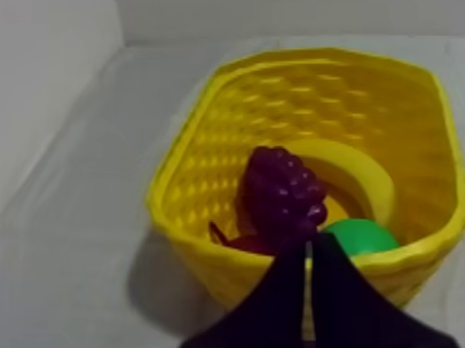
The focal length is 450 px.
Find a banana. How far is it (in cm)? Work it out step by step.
Pixel: (344, 167)
Edge pixels: (334, 186), (362, 152)
Apparent span = sqrt((362 - 334)**2 + (186 - 152)**2) = 44 px
Real span ~ 3.9 cm
Depth = focal length * real span / apparent span = 450 * 3.9 / 44 = 39.9 cm
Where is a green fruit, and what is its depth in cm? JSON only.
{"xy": [363, 237], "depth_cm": 29.0}
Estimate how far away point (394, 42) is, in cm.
65.4
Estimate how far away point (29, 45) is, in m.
0.462
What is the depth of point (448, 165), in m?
0.295
